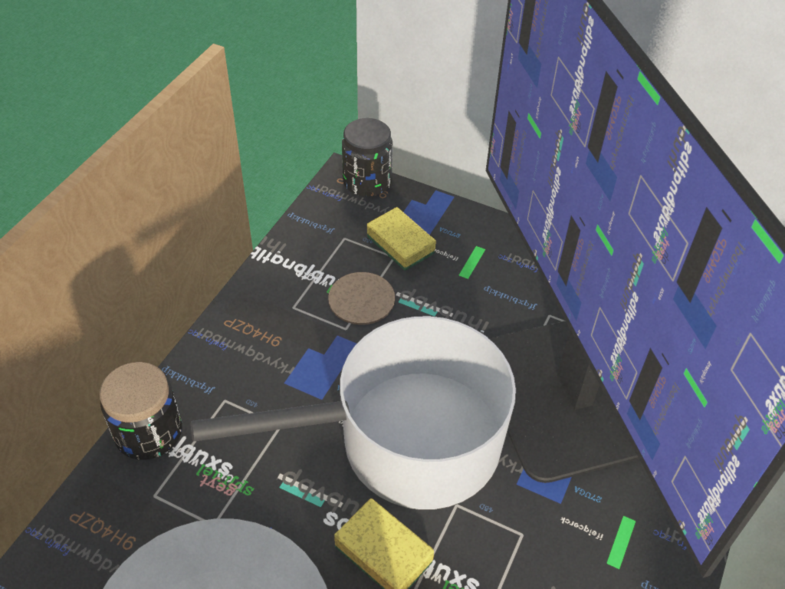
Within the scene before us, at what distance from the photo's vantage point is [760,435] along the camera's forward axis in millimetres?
720

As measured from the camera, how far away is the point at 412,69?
139.5cm

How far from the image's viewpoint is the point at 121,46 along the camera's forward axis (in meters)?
3.11

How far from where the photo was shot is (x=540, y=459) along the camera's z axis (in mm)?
1080

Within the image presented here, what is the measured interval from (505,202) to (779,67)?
379mm

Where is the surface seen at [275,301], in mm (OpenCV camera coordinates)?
(-163, 10, 1244)

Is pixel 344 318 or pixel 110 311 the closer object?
pixel 344 318

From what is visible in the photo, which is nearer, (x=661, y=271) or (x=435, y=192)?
(x=661, y=271)

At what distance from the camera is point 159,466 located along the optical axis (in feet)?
3.52

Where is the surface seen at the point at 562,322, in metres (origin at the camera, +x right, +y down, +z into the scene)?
(0.231, 0.038, 1.218)

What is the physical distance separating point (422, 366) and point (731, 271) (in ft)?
1.68

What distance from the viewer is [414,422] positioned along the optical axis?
1117mm

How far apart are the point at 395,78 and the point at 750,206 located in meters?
0.84

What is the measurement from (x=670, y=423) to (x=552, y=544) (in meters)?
0.24

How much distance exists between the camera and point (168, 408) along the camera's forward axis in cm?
103.7

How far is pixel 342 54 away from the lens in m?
3.11

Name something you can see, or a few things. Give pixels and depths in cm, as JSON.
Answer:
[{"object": "coaster", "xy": [361, 298], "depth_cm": 124.6}]

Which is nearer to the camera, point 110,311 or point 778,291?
point 778,291
